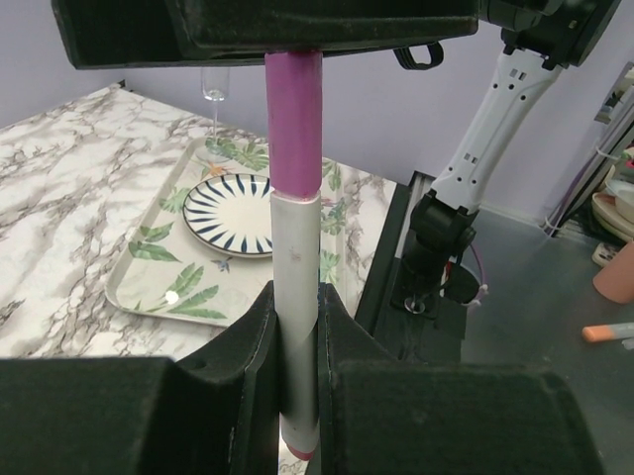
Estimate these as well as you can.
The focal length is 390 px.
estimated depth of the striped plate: 0.638 m.
